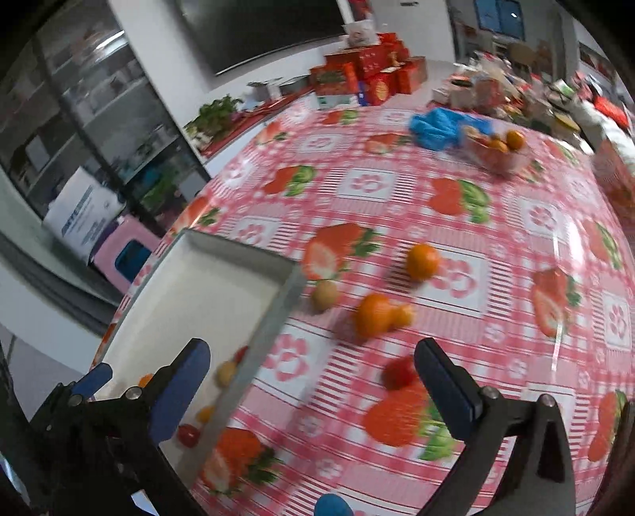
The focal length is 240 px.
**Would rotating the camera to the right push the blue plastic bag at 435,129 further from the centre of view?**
No.

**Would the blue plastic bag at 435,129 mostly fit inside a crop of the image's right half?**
Yes.

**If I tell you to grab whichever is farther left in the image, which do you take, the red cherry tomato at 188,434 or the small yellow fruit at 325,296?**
The red cherry tomato.

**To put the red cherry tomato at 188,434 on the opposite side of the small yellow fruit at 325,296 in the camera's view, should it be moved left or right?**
Right.

